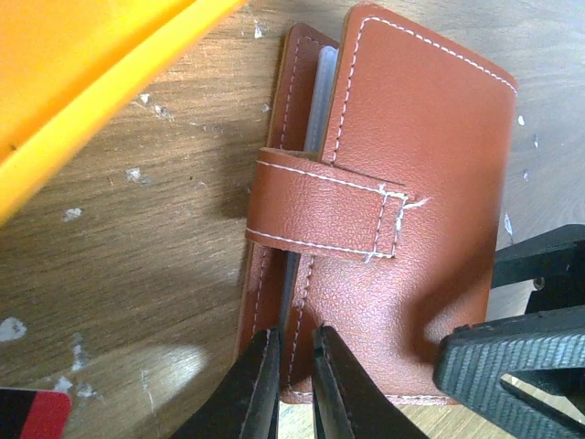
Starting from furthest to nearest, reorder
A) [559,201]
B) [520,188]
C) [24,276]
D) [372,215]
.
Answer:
[559,201], [520,188], [372,215], [24,276]

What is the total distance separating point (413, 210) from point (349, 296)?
0.095ft

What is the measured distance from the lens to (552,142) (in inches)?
8.92

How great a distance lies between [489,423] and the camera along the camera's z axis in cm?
17.2

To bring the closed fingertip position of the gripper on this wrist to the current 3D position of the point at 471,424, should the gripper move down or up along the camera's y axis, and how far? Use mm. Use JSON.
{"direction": "down", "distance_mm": 58}

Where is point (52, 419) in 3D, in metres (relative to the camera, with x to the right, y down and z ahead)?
(-0.048, 0.039, 0.071)

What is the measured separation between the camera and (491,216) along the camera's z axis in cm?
11.0

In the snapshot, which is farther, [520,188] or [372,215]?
[520,188]

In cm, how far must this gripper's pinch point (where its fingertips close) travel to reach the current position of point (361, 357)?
1.9

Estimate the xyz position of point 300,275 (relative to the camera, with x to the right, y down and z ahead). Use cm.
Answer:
(0.2, 1.3, 9.0)

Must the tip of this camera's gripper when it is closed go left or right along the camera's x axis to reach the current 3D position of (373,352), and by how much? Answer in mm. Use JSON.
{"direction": "right", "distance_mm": 22}

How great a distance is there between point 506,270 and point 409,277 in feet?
0.18

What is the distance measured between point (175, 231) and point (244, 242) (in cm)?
1.9

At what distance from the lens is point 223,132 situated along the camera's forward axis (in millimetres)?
95

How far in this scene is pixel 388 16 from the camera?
88 millimetres

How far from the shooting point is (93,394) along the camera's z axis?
0.248 ft

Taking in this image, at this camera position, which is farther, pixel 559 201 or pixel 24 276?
pixel 559 201

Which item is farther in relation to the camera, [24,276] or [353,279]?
[353,279]

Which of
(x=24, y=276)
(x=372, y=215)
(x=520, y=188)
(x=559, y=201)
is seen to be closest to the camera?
(x=24, y=276)

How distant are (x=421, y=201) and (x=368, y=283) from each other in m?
0.03

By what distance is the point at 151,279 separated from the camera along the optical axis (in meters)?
0.08

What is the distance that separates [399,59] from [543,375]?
13.0 cm

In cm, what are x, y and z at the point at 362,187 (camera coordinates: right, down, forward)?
(1.7, -0.9, 8.7)

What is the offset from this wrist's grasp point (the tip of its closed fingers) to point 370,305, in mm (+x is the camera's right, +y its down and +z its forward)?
(21, -12, 1)

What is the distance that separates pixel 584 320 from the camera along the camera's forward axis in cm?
8.6

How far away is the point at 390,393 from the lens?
101 millimetres

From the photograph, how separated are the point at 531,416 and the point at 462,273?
1.54 inches
